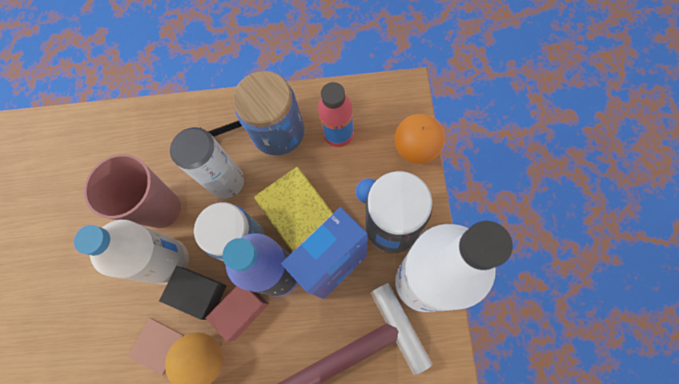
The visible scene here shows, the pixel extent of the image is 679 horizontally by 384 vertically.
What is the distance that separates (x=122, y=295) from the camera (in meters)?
0.567

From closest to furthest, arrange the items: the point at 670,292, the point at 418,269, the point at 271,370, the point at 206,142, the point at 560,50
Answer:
the point at 418,269 < the point at 206,142 < the point at 271,370 < the point at 670,292 < the point at 560,50

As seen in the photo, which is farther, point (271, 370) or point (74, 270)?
point (74, 270)

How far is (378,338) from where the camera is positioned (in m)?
0.507

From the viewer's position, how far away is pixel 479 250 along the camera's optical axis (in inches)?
10.22

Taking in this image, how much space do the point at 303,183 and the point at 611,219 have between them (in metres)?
1.184

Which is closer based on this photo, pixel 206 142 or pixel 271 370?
pixel 206 142

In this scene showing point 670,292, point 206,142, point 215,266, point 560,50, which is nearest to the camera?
point 206,142

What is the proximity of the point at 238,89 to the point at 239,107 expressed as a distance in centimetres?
2.7

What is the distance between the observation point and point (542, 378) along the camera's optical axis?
46.88 inches

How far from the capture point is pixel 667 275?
1251 millimetres

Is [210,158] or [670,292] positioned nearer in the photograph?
[210,158]

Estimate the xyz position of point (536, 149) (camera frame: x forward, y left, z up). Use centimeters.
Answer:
(139.4, -66.5, 14.5)

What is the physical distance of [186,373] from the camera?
472 millimetres

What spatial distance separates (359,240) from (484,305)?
100.0 cm

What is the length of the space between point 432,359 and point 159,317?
0.364m

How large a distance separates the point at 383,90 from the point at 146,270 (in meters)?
0.415

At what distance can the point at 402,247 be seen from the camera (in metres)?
0.515

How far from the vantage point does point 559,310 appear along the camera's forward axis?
48.89 inches

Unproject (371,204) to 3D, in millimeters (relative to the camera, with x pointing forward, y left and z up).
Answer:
(443, -35, -13)

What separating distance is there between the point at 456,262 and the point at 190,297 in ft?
1.207

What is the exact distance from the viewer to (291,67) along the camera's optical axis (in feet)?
5.073

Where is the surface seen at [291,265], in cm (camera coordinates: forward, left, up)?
(39.8, 4.6, -7.1)
